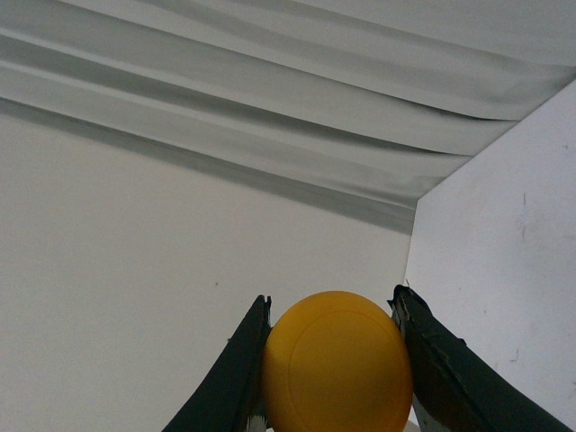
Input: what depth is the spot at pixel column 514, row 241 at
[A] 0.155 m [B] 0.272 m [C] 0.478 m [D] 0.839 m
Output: C
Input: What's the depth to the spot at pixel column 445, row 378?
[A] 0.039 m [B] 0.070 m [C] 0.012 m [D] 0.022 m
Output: B
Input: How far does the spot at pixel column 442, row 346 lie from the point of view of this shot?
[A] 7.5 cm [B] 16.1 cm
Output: A
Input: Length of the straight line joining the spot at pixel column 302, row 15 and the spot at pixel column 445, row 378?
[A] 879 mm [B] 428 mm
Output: B
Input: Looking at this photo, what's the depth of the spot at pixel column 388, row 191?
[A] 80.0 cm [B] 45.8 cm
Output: A
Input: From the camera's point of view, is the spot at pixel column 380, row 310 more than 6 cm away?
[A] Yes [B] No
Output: A
